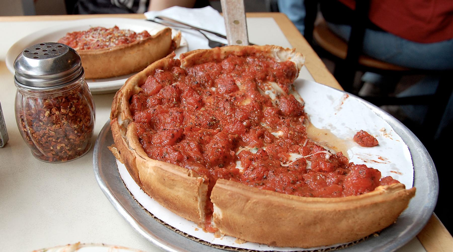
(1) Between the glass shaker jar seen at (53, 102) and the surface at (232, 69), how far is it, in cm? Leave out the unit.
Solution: 21.1
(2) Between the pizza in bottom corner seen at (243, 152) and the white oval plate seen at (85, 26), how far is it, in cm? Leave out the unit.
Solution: 37.9
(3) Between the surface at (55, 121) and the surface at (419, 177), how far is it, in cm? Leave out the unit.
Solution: 33.7
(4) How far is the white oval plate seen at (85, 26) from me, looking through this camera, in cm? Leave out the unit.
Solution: 75.5
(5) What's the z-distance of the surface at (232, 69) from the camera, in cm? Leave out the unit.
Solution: 60.8
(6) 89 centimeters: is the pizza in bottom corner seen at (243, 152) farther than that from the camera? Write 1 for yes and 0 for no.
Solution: 0
